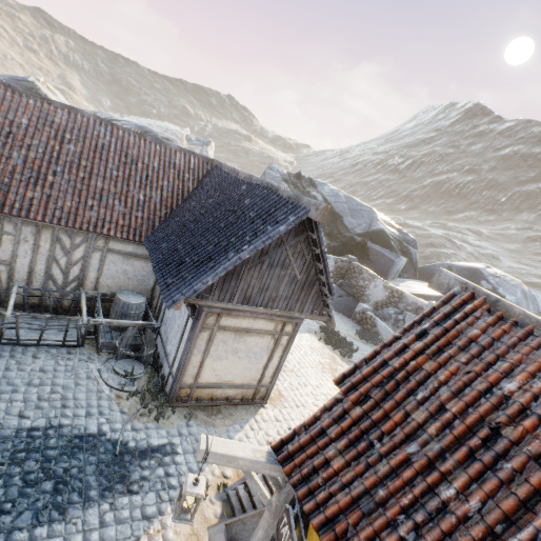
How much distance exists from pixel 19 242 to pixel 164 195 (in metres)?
4.54

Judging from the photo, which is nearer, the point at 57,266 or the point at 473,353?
the point at 473,353

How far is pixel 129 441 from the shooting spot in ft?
23.9

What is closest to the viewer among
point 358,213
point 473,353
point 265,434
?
point 473,353

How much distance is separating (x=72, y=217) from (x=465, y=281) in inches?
391

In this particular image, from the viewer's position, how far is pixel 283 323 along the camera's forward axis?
924 cm

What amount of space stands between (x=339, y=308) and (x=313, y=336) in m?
5.39

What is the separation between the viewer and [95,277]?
1055 centimetres

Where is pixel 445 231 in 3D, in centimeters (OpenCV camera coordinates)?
(2975, -676, 5838)

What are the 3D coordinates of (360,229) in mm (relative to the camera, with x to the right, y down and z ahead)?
(6669, -3038, 25356)

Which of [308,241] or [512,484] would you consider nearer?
[512,484]

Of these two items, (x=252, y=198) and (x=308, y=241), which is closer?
(x=308, y=241)

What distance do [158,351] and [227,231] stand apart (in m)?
4.57

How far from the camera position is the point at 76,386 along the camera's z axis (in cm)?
810

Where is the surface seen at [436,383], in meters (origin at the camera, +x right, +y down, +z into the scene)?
(2.13, 1.46, 4.42)

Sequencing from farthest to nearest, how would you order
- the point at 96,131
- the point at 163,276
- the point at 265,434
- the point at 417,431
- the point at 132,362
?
the point at 96,131 → the point at 132,362 → the point at 265,434 → the point at 163,276 → the point at 417,431

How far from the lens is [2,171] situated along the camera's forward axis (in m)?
9.04

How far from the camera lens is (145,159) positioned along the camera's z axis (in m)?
11.8

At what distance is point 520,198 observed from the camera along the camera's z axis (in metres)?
76.0

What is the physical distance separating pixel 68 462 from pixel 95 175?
8.07 meters

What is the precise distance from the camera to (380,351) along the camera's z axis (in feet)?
16.6

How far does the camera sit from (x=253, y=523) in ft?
20.6

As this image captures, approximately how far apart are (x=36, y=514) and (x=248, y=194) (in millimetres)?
8145
